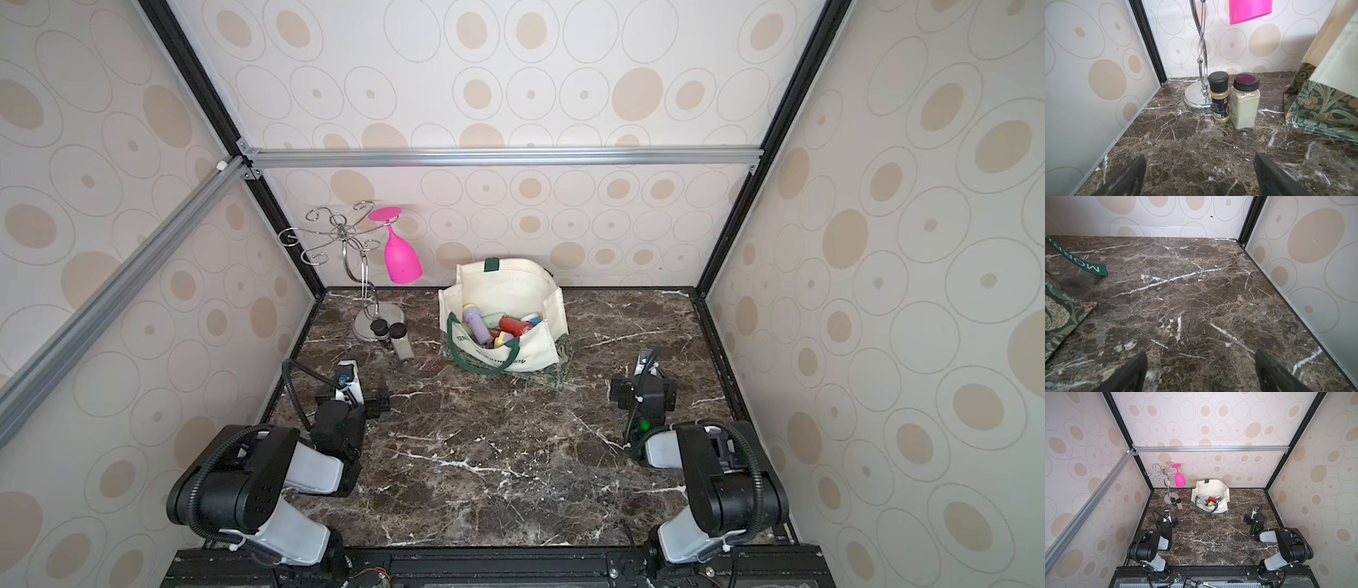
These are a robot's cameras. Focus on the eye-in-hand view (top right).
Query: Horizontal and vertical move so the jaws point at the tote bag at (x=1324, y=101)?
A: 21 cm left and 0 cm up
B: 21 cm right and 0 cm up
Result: B
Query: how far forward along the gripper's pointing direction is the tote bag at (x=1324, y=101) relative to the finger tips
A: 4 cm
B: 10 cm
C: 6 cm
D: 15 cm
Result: B
